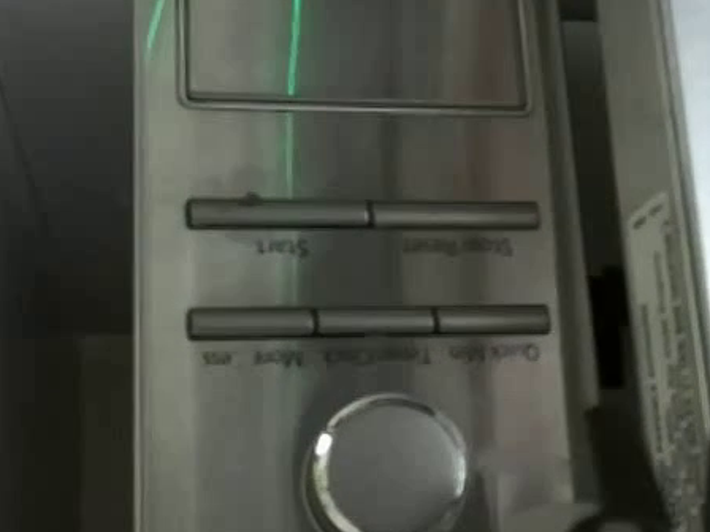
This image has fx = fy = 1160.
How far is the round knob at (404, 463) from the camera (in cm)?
20.3
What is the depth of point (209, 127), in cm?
22.3
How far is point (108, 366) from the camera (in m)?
0.549
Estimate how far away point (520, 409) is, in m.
0.222
